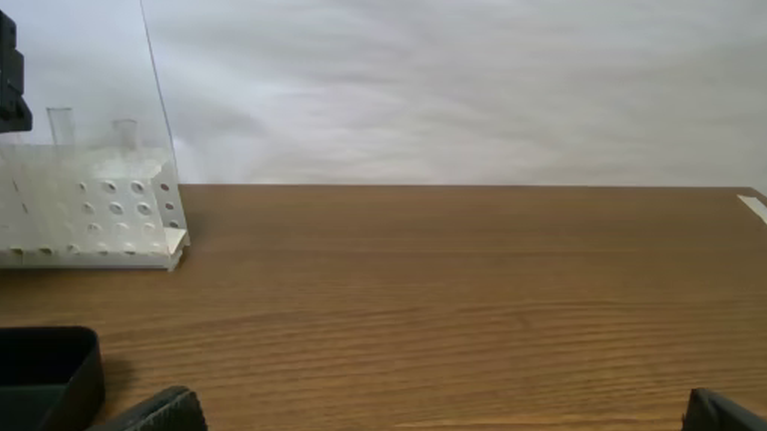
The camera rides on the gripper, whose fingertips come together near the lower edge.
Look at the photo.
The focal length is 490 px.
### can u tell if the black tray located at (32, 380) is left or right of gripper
Left, no doubt.

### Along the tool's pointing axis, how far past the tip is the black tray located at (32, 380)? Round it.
Approximately 0.13 meters.

